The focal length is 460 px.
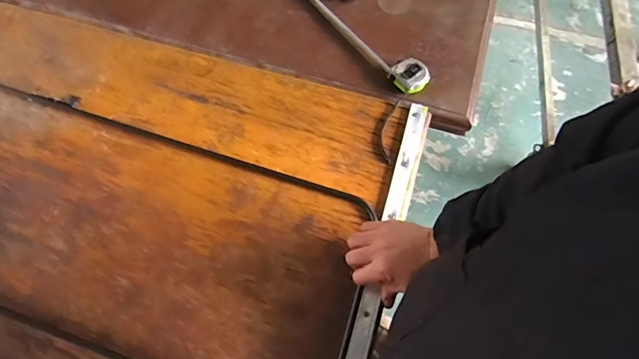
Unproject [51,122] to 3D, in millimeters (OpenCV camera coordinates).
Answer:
(-479, -103, 789)

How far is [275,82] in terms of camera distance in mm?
809

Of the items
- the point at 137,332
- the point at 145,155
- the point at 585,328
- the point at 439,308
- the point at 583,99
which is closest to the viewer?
the point at 585,328

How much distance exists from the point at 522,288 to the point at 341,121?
53.4 cm

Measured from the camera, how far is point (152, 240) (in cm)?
71.5

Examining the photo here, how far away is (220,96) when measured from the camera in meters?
0.811

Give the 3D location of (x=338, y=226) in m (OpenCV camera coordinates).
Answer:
(0.029, 0.072, 0.725)

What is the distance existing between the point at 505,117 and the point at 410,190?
1.050m

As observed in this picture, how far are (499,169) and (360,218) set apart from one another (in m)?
1.017

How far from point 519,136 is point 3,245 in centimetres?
151.9

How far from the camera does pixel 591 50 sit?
1727 millimetres

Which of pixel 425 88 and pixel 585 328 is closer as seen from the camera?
pixel 585 328

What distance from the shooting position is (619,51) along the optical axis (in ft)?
3.419

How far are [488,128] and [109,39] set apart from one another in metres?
1.255

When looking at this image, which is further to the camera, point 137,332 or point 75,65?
point 75,65

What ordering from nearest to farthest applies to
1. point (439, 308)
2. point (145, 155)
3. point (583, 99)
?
point (439, 308), point (145, 155), point (583, 99)

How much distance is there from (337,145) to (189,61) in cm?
32.5

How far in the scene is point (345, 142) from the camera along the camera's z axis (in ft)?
2.530

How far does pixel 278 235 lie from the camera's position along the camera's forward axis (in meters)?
0.720

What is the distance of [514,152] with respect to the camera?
159.3 cm

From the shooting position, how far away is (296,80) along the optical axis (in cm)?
81.3

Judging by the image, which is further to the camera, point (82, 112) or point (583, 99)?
point (583, 99)

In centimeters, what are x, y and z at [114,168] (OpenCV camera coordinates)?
(-34.7, -1.9, 75.8)
